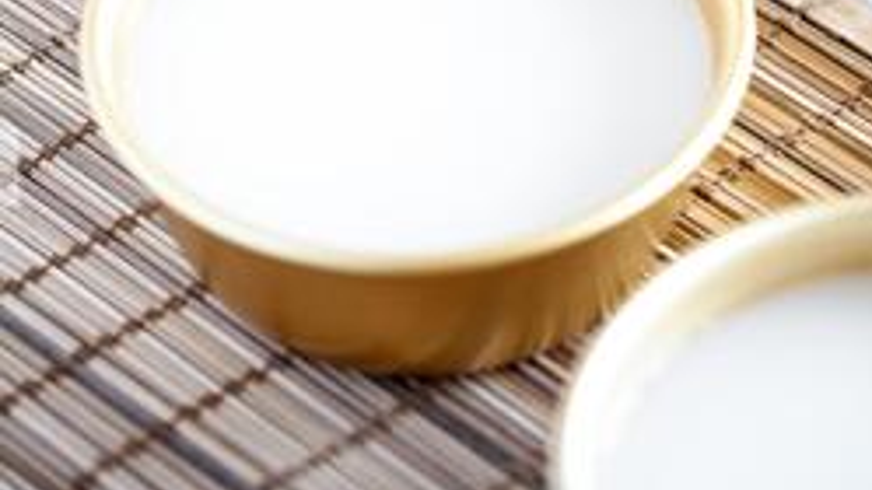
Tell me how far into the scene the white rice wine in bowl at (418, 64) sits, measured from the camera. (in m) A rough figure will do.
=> 0.73 meters
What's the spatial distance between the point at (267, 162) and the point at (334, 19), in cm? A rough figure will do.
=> 4 centimeters
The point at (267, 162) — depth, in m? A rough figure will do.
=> 0.71 meters
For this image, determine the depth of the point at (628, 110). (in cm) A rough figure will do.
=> 72 centimeters
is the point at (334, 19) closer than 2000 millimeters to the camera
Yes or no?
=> Yes
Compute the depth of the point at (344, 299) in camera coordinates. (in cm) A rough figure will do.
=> 69 centimeters
